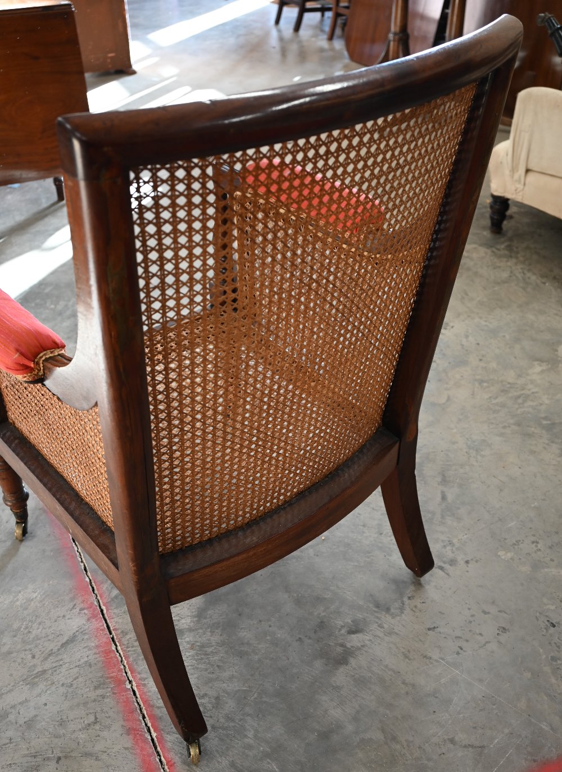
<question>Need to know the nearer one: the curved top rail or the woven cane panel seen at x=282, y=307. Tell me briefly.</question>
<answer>The closer one is the curved top rail.</answer>
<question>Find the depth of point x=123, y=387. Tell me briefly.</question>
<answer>1.42 metres, roughly.</answer>
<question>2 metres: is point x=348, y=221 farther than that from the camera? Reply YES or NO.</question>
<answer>NO</answer>
